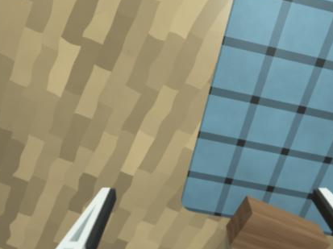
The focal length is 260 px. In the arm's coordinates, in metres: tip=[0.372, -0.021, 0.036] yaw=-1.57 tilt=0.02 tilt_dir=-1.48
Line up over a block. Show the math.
Block: at (276, 235)
Where the gripper would land: (200, 101)
Gap right in the image ≈ 0.074 m
Gap up in the image ≈ -0.128 m
Image right, in the arm's axes = (cos(yaw), sin(yaw)) = (cos(-1.57), sin(-1.57)) = (0.001, -1.000)
Image up, in the arm's axes = (-sin(yaw), cos(yaw)) = (1.000, 0.001)
Move = gap right × image right + gap up × image up = 0.074 × (0.001, -1.000) + (-0.128) × (1.000, 0.001) = (-0.128, -0.074) m
Goal = tip + move = (0.372, -0.021) + (-0.128, -0.074) = (0.244, -0.095) m
Distance to move = √((-0.128)² + (-0.074)²) = 0.148 m
Lined up before the move (within 0.02 m)? 0.148 ≥ 0.02, so no
